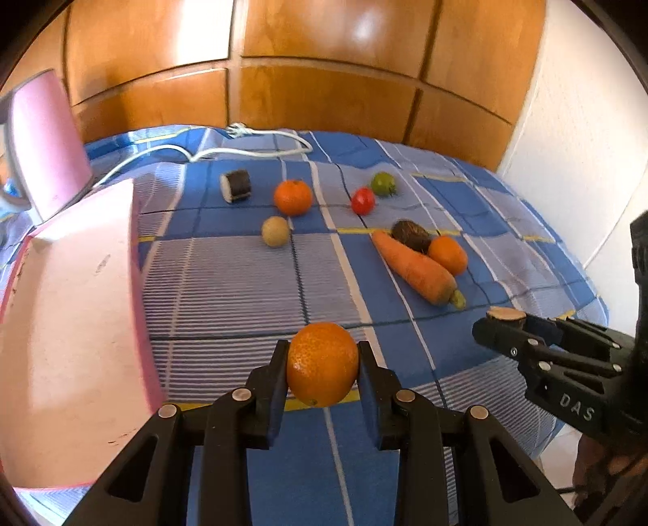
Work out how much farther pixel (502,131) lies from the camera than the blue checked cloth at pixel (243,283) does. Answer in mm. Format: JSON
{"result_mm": 295}
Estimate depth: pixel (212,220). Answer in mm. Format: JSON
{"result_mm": 223}
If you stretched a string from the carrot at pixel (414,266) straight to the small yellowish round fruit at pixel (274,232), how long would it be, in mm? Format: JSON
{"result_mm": 115}
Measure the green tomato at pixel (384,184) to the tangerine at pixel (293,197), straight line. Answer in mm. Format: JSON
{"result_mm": 124}
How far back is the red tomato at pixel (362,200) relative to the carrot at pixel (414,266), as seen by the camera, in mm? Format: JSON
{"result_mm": 59}
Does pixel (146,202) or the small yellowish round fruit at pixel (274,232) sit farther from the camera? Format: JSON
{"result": "pixel (146,202)"}
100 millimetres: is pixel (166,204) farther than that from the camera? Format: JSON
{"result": true}
